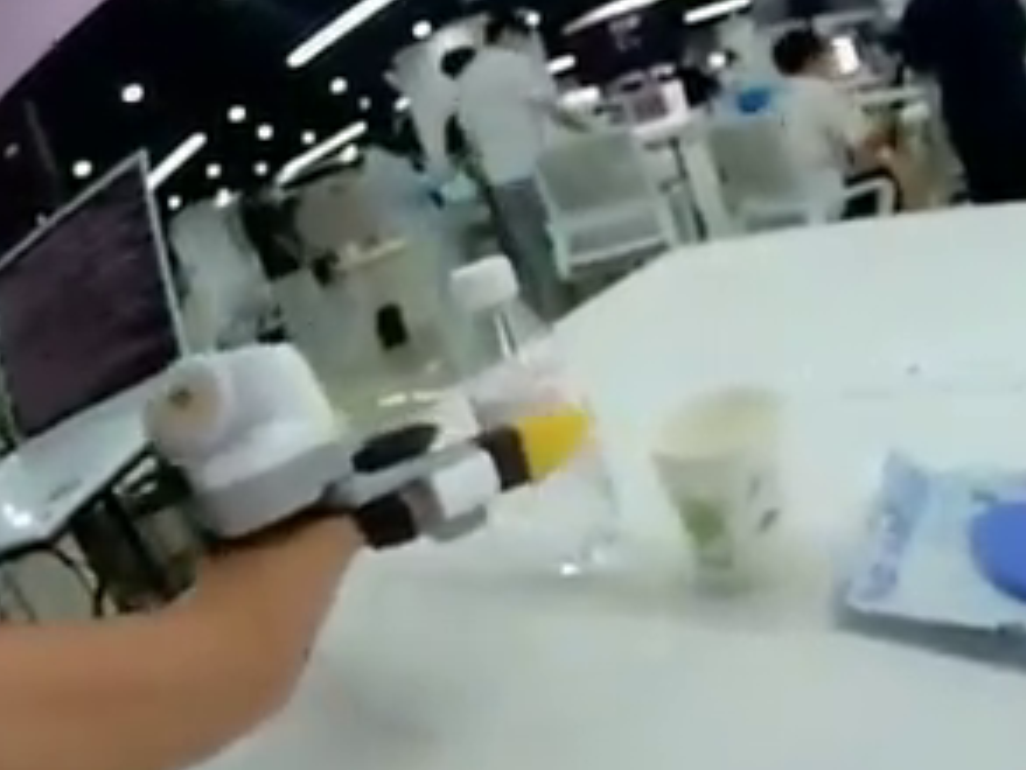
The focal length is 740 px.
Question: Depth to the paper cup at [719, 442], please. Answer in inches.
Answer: The paper cup at [719, 442] sits about 13.6 inches away.

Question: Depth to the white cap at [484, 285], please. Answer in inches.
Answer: The white cap at [484, 285] sits about 14.2 inches away.

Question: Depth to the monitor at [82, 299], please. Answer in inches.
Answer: The monitor at [82, 299] sits about 25.2 inches away.

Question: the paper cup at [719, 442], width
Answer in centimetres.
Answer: roughly 5.2 centimetres

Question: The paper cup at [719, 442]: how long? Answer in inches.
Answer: Approximately 3.8 inches.

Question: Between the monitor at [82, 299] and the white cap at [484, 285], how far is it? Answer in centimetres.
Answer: I'd say 55.5 centimetres.

